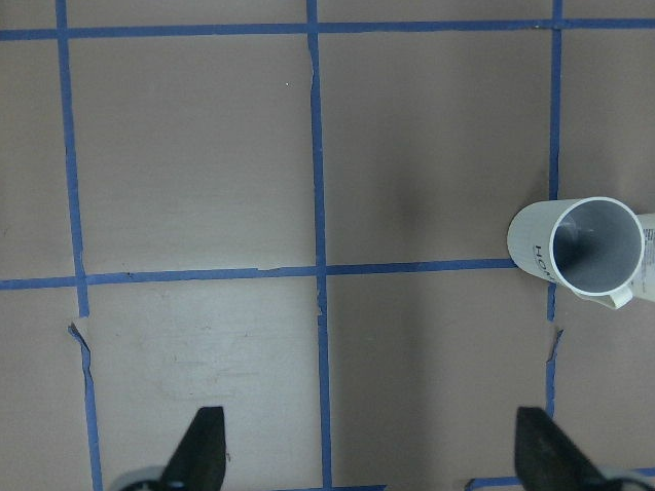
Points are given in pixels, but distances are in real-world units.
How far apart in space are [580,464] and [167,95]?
45.9 cm

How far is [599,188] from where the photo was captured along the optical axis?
0.49 m

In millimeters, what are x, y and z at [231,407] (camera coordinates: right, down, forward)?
(-99, 169, 496)

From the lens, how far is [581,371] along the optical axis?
508 millimetres

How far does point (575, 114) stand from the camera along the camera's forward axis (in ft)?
1.58

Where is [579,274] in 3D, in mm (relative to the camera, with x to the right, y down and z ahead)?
(242, 28, 456)

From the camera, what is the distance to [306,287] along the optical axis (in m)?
0.49

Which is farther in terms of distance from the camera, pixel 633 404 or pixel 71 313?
pixel 633 404

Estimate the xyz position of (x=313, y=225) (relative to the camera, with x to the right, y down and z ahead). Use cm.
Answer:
(-1.5, -2.0, 48.2)

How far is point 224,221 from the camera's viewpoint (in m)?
0.48

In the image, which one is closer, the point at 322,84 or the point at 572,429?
the point at 322,84

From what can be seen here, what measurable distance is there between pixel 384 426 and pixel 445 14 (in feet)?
1.39

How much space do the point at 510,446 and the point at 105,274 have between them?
461 millimetres

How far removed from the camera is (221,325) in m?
0.49

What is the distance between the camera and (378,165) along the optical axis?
47.9cm

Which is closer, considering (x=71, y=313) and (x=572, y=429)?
(x=71, y=313)

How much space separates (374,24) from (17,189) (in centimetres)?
38.5

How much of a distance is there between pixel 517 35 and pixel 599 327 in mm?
314

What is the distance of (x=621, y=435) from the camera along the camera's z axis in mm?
515

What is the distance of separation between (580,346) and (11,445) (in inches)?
23.78

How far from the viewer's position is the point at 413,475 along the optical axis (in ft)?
1.67
